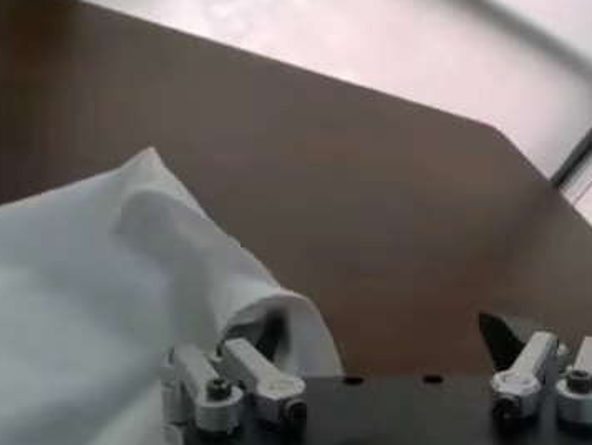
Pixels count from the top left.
(1) How far is it from the surface at <584, 170> over to the surface at <561, 107>?
Solution: 23.0 cm
(2) Which is nearest the camera out of the surface at <485, 20> and the surface at <349, 283>?
Solution: The surface at <349, 283>
(3) How much farther off is the surface at <529, 283> than the surface at <292, 234>?
Solution: 11.4 cm
(4) Work out how far the surface at <584, 170> is from the camera's viewpoint.
Solution: 126.4 cm
